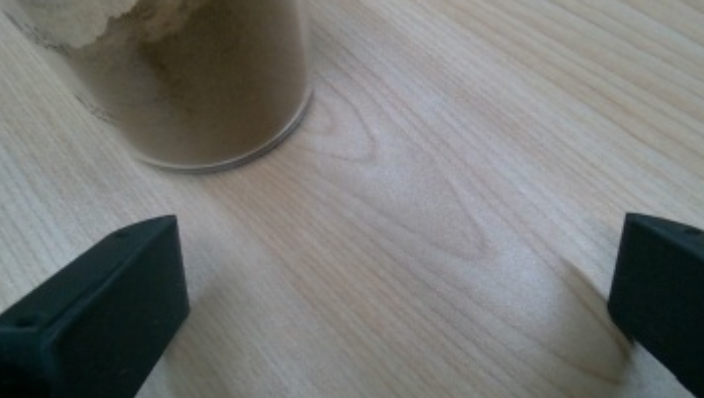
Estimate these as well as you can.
closer one (the surface at 676,386, the surface at 1,394): surface at 1,394
depth at the surface at 700,117 (metres): 0.141
depth of the surface at 39,274 (metres): 0.113
the surface at 63,131 ↔ the surface at 676,386 distance (metres): 0.181
